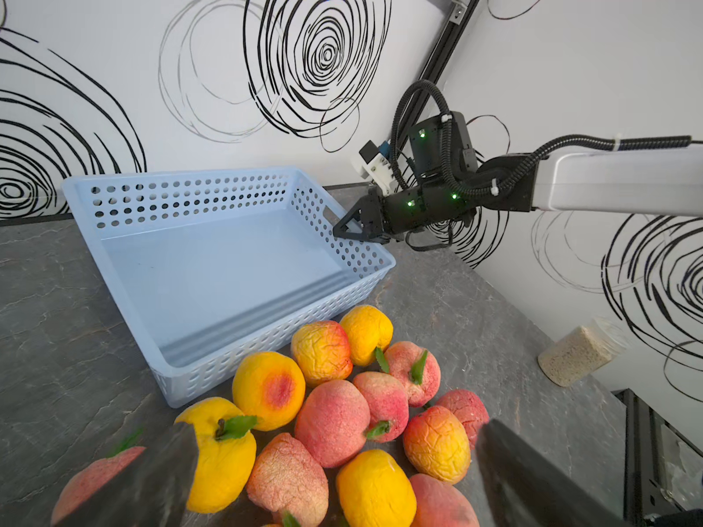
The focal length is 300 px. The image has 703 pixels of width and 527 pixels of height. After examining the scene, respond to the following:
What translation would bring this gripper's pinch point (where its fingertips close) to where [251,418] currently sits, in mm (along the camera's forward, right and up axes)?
(133, -74, -63)

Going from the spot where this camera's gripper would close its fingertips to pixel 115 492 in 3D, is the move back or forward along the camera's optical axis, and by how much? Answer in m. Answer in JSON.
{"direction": "back", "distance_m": 0.033}

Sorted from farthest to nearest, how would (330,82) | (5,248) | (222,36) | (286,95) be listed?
(330,82) → (286,95) → (222,36) → (5,248)

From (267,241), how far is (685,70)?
0.720 m

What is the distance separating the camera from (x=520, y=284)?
2.393 ft

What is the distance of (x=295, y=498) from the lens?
0.731 feet

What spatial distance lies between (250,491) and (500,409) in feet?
1.234

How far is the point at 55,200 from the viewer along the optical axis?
1.240 feet

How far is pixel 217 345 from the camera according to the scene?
0.330 meters

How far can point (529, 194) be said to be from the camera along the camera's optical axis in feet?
1.149

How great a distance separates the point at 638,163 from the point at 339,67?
1.618 feet

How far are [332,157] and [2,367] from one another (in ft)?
2.109

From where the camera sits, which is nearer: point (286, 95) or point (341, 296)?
point (341, 296)

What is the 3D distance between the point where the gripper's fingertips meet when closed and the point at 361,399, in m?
0.210

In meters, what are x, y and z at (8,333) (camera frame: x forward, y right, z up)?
(0.257, -0.320, -0.061)

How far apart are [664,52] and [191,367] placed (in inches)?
31.84

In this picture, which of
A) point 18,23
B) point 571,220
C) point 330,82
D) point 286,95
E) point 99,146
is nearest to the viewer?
point 18,23

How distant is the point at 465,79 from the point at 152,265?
0.745 meters

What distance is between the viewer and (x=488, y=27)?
660mm

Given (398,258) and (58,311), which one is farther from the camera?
(398,258)

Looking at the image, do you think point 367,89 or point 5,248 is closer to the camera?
point 5,248

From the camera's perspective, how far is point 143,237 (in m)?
0.385

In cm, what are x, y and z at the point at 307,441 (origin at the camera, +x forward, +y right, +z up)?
(27.1, -4.2, -15.5)

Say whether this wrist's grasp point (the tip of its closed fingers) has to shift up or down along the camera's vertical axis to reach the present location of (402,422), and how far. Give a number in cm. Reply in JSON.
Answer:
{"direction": "down", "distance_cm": 10.2}

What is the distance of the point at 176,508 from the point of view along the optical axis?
0.080 m

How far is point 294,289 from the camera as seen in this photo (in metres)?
0.439

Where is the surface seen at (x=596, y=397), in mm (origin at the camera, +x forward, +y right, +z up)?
(577, 456, -235)
